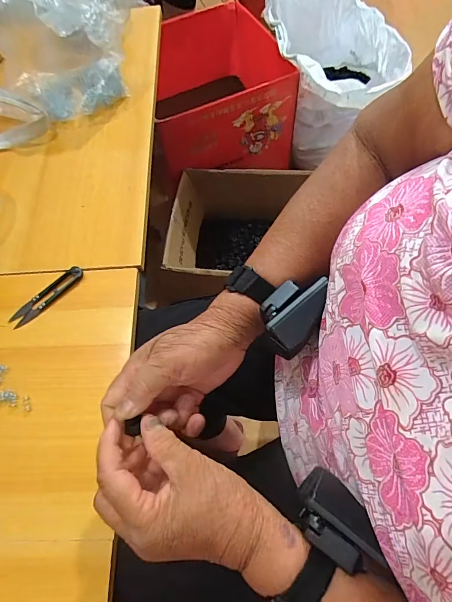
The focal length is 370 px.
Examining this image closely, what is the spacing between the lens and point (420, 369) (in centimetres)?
19.5

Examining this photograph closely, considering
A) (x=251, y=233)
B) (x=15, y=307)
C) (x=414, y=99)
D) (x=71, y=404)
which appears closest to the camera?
(x=414, y=99)

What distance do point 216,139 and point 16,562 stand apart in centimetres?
85.8

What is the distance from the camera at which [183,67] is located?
1.147m

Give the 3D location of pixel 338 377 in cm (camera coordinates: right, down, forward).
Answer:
(8.1, 5.6, 26.7)

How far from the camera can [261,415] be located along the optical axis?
47.0 cm

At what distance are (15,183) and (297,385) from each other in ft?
1.603

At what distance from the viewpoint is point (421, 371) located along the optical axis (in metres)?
0.194

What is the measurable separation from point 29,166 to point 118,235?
193 millimetres

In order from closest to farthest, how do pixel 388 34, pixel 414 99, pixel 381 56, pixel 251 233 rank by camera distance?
pixel 414 99 → pixel 388 34 → pixel 381 56 → pixel 251 233

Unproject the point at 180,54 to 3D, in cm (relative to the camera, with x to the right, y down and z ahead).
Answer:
(-13.3, -71.2, 110.0)

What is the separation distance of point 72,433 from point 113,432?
14.2 centimetres

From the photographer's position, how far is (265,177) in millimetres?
967

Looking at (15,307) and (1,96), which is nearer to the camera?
(15,307)

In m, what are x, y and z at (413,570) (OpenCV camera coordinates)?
(0.097, 0.140, 0.187)

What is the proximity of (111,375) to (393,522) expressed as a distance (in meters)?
0.305

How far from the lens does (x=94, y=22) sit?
0.569 metres

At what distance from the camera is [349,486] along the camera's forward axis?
0.868ft

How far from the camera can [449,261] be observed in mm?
176

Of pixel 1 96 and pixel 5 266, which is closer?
pixel 5 266

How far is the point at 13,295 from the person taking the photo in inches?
18.18

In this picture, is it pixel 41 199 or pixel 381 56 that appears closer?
pixel 41 199

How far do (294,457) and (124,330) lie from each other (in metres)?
0.235
